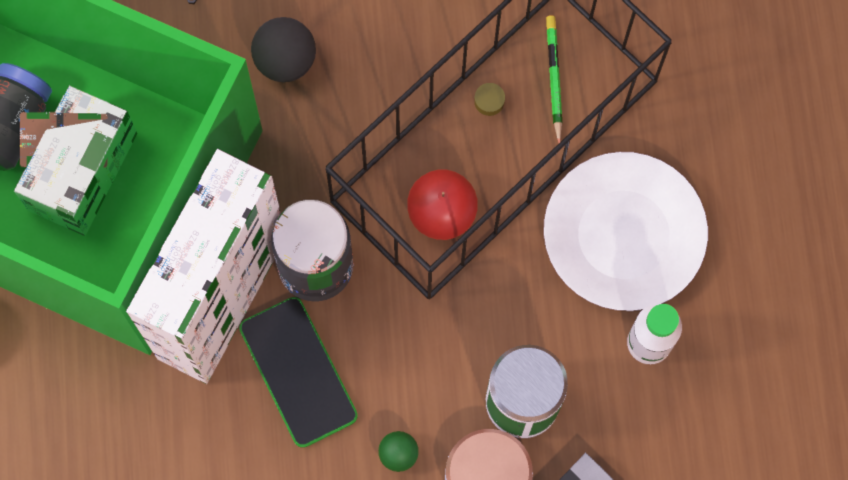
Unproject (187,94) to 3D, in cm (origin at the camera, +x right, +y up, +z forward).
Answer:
(-23.9, 14.7, 199.9)

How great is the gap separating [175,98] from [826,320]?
2.302ft

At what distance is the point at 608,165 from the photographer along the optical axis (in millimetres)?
2019

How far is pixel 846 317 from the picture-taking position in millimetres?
1998

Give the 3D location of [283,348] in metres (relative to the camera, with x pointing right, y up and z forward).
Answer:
(-0.141, -0.109, 1.978)

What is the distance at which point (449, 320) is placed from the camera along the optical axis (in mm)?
1995

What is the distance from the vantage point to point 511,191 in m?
1.902

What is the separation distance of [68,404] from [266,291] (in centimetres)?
22.7

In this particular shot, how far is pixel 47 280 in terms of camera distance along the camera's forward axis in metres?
1.806

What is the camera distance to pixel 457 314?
1.996m

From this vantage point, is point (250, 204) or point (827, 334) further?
point (827, 334)

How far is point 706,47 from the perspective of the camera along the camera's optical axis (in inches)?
81.47

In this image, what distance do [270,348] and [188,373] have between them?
0.085 meters

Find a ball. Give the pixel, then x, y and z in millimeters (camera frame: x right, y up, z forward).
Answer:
(398, 451), at (-25, -206, 1921)

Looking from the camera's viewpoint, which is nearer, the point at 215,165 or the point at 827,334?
the point at 215,165

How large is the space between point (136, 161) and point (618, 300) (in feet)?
1.683

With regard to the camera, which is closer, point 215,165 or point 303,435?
point 215,165

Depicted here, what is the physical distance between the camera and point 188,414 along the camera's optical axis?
77.52 inches

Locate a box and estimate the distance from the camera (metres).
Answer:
[209, 267], 1.773 metres
